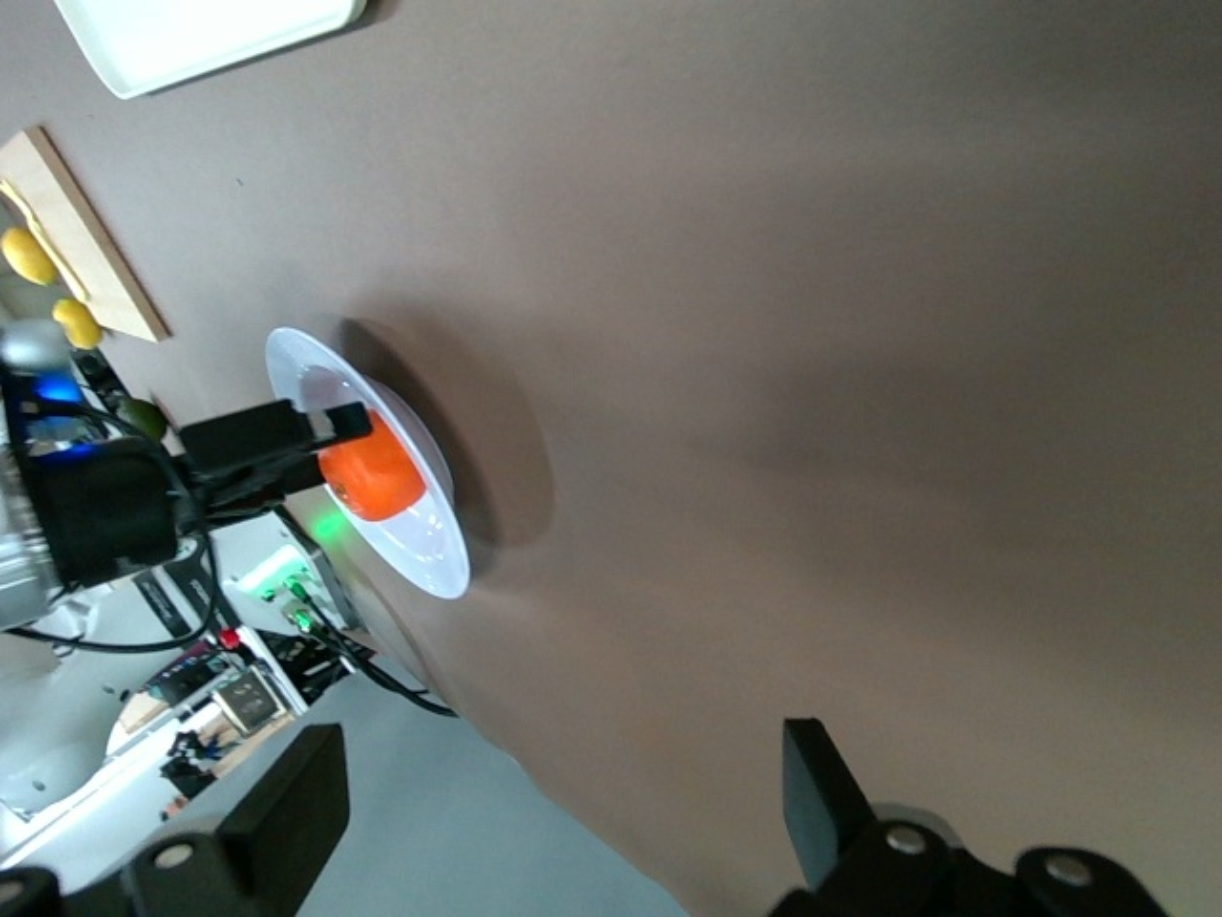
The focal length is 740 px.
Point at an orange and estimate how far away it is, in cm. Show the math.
Location: (371, 472)
Edges: (348, 441), (398, 511)
Apparent span = √((398 - 348)² + (511 - 441)²) = 86 px
Physical span ≈ 5.8 cm
Distance = focal length · physical span / apparent span = 740 · 5.8 / 86 = 49.9 cm
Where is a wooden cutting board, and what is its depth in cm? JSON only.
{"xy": [31, 167], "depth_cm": 80.9}
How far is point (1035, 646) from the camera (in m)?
0.239
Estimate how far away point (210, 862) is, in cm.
10.1
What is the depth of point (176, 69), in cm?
44.9
